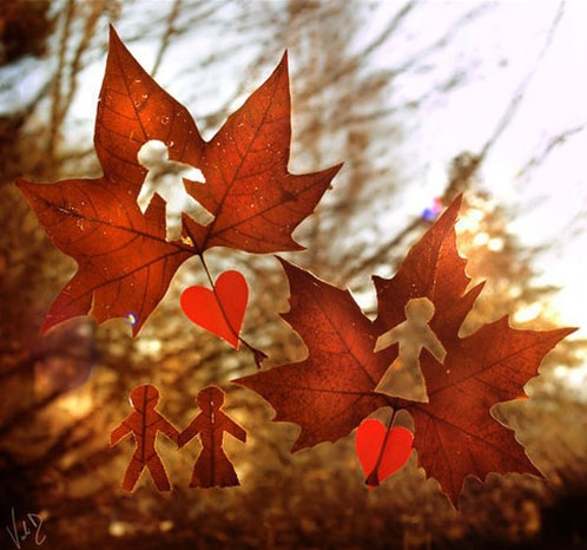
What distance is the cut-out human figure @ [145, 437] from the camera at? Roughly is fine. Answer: 50 cm
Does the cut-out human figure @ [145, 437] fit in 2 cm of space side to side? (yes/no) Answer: no
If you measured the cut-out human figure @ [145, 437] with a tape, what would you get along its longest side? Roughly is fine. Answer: 6 cm
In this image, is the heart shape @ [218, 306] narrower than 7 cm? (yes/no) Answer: yes
